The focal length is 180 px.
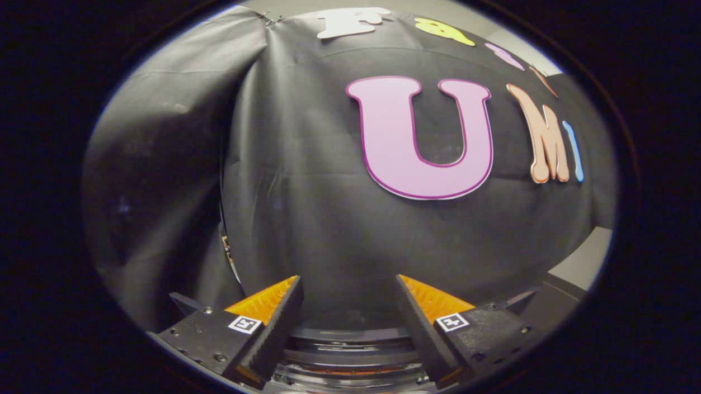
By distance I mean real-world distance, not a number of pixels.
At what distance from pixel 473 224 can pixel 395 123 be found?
253mm

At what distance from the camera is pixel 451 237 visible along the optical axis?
0.288 metres

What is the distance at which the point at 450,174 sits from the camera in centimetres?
28.0

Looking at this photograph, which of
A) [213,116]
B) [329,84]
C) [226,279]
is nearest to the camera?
[213,116]

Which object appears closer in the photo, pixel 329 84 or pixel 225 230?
pixel 225 230

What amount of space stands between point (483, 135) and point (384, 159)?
0.205 meters

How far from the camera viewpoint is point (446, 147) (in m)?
0.280

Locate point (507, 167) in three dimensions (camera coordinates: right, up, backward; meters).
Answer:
(0.306, 0.071, -0.257)

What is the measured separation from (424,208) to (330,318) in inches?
13.02

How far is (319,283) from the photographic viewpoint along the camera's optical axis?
12.21 inches

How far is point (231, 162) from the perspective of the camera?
0.255 m

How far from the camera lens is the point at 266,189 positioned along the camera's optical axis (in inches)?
11.06

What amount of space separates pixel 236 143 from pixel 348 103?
21.6cm

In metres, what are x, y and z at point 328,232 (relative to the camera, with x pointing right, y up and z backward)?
(-0.039, -0.070, -0.308)

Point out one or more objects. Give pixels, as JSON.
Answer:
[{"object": "dark ledge", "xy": [555, 288]}, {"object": "small square black-and-white marker", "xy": [245, 324]}, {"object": "washing machine", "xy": [348, 346]}]

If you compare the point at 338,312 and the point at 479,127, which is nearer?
the point at 479,127

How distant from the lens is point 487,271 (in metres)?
0.279

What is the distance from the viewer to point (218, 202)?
269 millimetres
